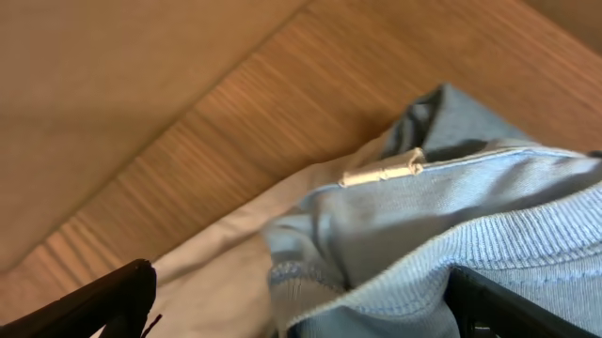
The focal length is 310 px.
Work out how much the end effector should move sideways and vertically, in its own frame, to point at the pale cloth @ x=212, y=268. Move 5.2 cm to the left and 5.9 cm down.
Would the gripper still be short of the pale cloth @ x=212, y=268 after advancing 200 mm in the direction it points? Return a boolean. false
